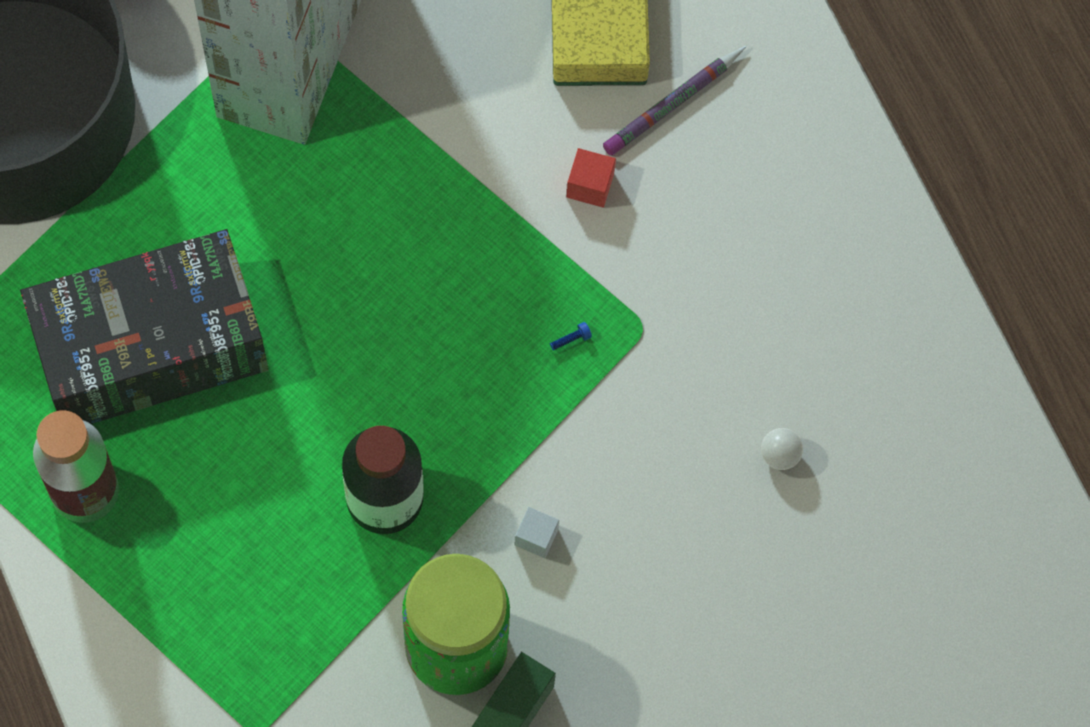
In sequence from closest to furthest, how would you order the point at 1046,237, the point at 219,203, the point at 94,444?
the point at 94,444 < the point at 219,203 < the point at 1046,237

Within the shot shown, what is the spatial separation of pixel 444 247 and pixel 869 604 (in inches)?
14.38

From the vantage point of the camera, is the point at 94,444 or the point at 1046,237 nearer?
the point at 94,444

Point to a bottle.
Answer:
(75, 467)

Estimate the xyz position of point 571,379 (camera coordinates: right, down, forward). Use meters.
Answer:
(0.018, 0.010, 1.975)

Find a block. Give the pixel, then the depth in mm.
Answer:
[536,532], 1919 mm

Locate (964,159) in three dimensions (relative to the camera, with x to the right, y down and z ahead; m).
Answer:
(0.425, -0.207, 3.065)

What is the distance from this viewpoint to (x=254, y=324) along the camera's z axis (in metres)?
1.915

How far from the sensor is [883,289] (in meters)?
2.003

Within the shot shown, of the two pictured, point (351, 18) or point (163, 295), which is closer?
point (163, 295)

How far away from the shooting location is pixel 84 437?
183.2 cm

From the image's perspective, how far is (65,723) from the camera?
189.4 centimetres

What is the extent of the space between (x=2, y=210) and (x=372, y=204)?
243 millimetres

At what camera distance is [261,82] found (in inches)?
76.70

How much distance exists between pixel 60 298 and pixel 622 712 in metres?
0.441

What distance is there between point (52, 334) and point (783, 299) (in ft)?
1.567

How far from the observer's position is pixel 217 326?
1914 mm

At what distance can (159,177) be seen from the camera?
6.611 feet

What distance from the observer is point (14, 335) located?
1976mm
